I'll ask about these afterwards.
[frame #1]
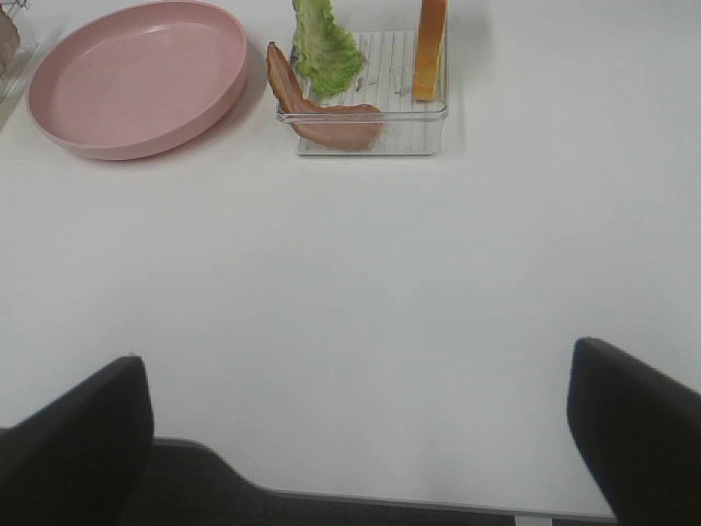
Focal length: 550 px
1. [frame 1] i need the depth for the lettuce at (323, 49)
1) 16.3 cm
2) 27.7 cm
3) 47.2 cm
3) 47.2 cm
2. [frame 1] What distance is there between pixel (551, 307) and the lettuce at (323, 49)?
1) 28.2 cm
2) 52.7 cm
1) 28.2 cm
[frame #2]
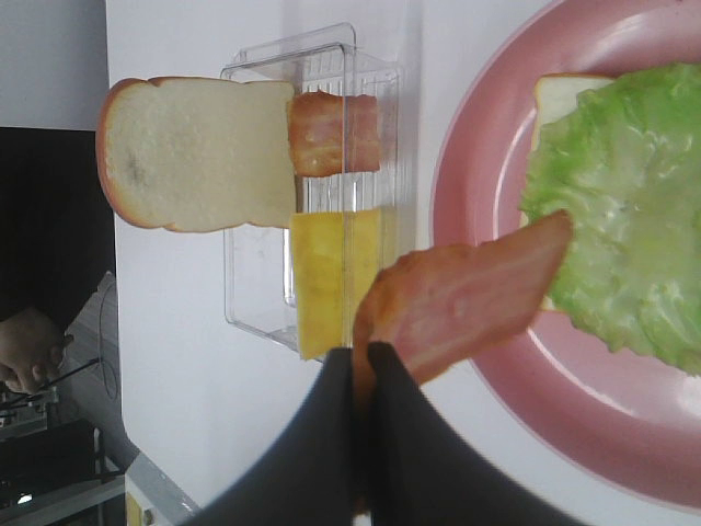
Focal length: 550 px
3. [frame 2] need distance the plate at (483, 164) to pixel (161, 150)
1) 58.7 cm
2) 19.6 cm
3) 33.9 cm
2) 19.6 cm
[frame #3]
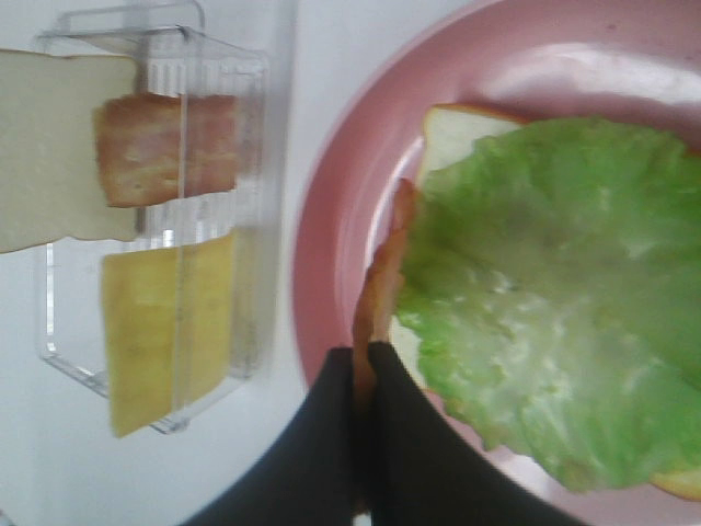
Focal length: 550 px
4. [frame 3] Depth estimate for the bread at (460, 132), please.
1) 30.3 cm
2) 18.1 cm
2) 18.1 cm
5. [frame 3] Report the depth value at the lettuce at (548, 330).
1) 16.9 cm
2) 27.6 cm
1) 16.9 cm
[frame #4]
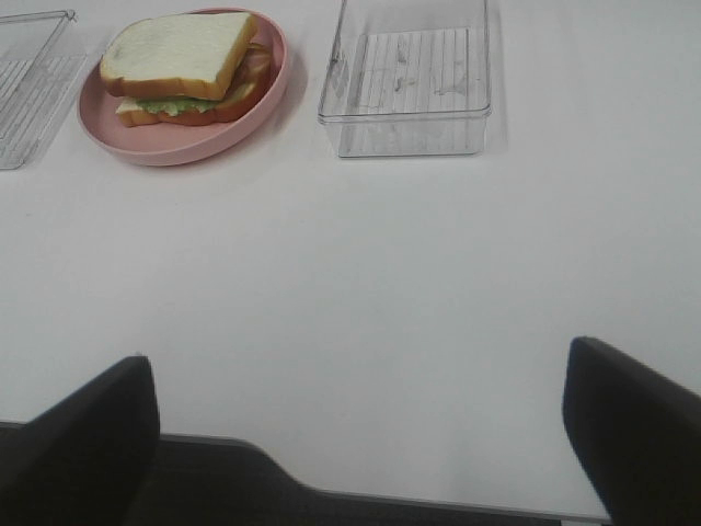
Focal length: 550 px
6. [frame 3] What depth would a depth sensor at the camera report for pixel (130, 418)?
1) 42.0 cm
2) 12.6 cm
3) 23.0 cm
3) 23.0 cm
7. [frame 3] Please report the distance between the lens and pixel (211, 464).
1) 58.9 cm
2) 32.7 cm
2) 32.7 cm
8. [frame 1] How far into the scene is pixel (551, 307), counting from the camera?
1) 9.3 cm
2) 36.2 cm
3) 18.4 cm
2) 36.2 cm
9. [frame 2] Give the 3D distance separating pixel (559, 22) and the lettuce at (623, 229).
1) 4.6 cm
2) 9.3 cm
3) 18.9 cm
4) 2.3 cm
2) 9.3 cm
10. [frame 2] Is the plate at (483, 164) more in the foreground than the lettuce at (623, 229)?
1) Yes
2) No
2) No
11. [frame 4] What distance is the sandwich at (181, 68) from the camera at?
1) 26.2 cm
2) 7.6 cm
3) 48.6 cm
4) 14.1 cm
3) 48.6 cm
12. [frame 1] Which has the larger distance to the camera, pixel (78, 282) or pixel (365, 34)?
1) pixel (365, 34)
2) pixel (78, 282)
1) pixel (365, 34)
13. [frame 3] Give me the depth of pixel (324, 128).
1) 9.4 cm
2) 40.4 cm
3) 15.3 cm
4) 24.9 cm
4) 24.9 cm
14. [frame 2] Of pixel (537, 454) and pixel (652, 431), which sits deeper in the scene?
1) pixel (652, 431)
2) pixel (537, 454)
2) pixel (537, 454)
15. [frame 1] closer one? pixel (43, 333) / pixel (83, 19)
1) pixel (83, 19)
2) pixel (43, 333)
2) pixel (43, 333)
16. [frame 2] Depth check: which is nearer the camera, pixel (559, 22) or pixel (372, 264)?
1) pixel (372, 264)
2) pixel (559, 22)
2) pixel (559, 22)
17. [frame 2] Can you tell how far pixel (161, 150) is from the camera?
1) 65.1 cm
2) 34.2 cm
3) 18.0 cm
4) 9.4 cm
2) 34.2 cm
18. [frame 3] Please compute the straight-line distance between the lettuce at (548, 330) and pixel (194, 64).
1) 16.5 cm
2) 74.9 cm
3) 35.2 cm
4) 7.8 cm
1) 16.5 cm
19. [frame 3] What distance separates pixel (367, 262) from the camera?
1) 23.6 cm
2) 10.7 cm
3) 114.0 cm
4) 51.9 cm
1) 23.6 cm
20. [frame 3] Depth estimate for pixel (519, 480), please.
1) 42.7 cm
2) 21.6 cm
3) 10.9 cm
2) 21.6 cm
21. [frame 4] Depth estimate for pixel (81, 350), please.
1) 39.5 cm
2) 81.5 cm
1) 39.5 cm
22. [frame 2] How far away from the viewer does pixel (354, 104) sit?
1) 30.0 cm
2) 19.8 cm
1) 30.0 cm
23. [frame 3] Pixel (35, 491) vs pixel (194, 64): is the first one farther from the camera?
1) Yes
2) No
1) Yes
